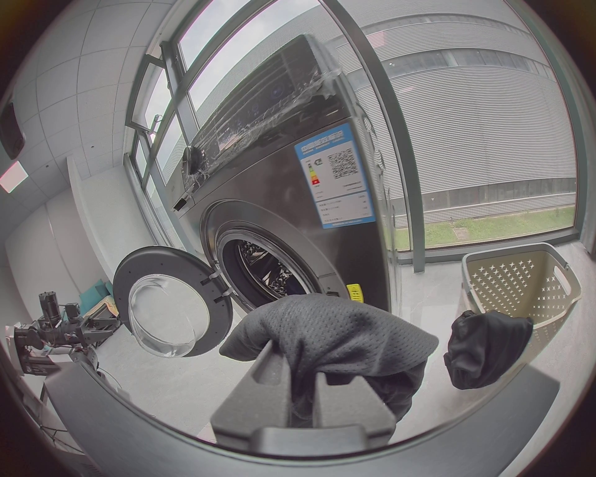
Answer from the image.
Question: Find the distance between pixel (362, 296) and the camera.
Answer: That's 0.235 m.

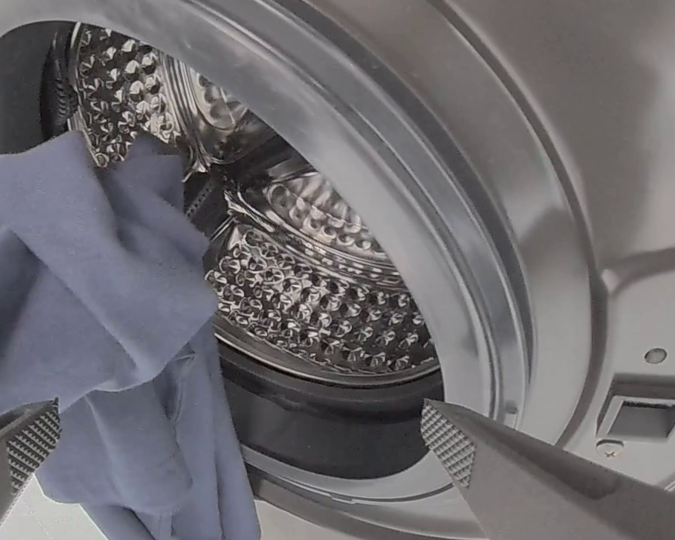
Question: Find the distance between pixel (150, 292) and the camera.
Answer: That's 0.116 m.

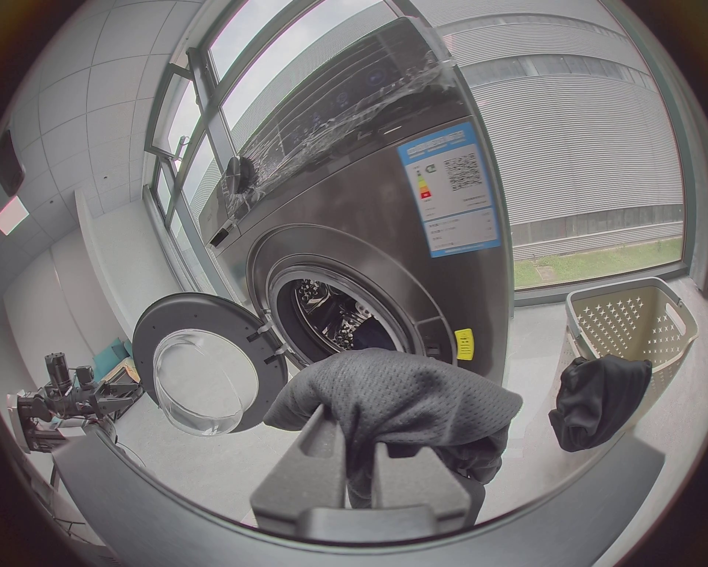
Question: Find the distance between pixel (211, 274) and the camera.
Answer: That's 2.156 m.

